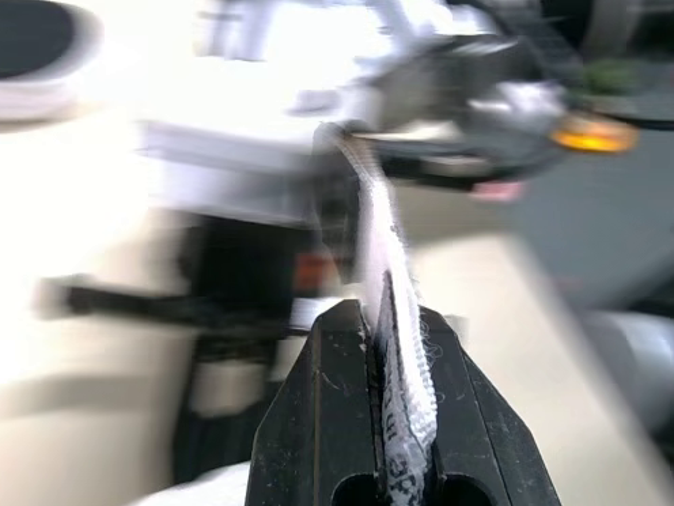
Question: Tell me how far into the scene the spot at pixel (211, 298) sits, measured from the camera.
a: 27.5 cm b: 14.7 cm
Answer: b

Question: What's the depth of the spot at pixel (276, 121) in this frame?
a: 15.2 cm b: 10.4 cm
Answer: b

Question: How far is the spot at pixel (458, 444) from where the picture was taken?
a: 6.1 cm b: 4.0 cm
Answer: a

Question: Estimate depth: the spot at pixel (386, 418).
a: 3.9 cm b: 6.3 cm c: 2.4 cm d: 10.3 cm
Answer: b

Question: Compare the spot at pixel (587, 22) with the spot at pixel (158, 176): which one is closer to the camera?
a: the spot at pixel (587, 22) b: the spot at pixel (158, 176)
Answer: b

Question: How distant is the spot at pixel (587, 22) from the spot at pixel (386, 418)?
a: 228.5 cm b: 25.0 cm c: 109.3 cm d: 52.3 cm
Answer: b

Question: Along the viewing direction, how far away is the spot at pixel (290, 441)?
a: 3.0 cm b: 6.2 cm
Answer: b

